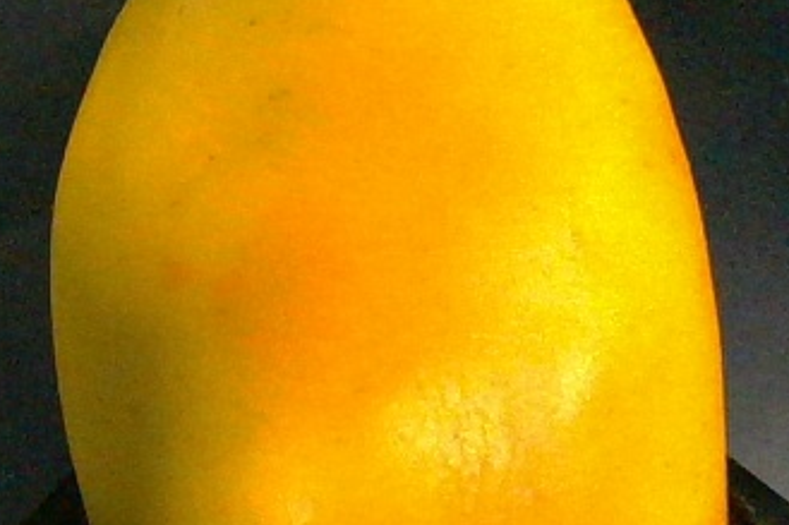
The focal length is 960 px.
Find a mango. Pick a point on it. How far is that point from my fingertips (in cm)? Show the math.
Where the fingertips would meet: at (383, 466), depth: about 10.0 cm
Mango: at (389, 358), depth: about 6.7 cm
Ahead = object depth - fingertip depth = 6.7 - 10.0 = -3.3 cm
Right of the fingertips: about -0.2 cm
Down from the fingertips: about -1.5 cm
Straight-line distance = sqrt(ahead^2 + right^2 + down^2) = sqrt((-3.3)^2 + (-0.2)^2 + (-1.5)^2) = 3.6 cm
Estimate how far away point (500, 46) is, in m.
0.072
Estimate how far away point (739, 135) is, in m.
0.250
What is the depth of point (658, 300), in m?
0.073
